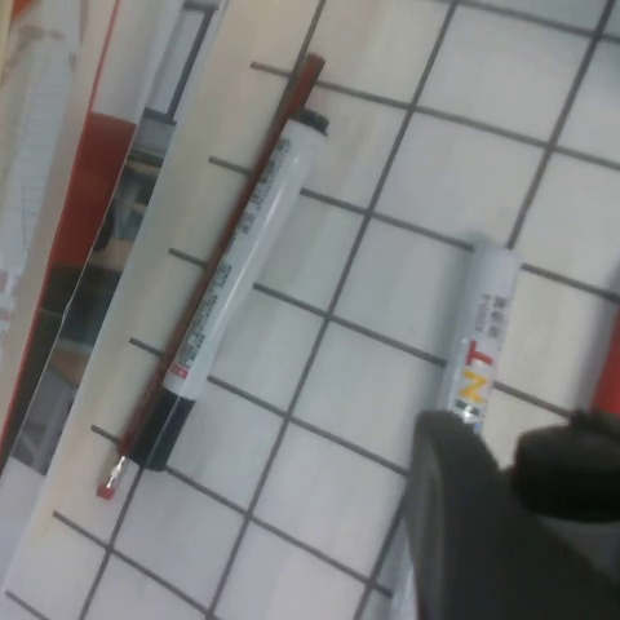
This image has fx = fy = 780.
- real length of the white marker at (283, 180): 0.145 m
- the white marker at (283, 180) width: 0.014 m
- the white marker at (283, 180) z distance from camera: 0.279 m
